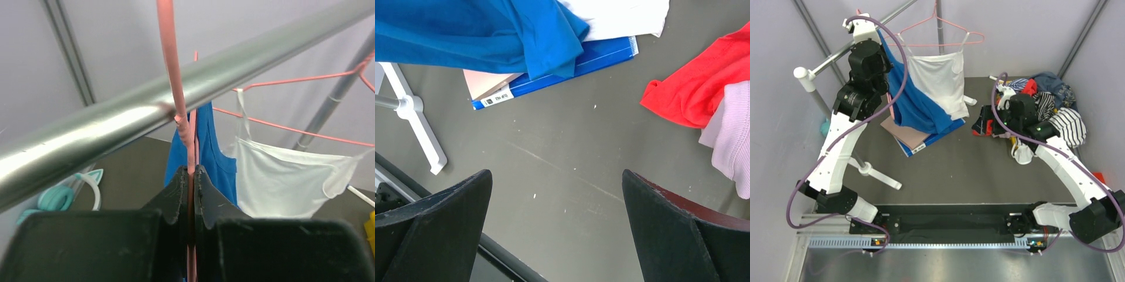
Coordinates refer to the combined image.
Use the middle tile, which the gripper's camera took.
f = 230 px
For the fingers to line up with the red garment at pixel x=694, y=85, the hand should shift 18.2 centimetres right.
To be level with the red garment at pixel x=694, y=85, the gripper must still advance 17.5 centimetres.
